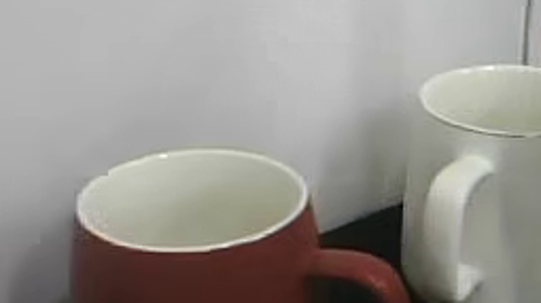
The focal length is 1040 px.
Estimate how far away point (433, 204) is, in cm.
39.4
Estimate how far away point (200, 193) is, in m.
0.386
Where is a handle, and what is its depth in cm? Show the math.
Location: (452, 282)
Endpoints: (445, 302), (462, 156)
Apparent size = √((462 − 445)² + (302 − 156)²) = 147 px
True size ≈ 5.7 cm
Distance = focal length × true size ÷ apparent size = 1040 × 5.7 ÷ 147 = 40.3 cm
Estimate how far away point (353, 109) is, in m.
0.495
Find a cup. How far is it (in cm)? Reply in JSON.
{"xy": [198, 257], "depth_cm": 32.2}
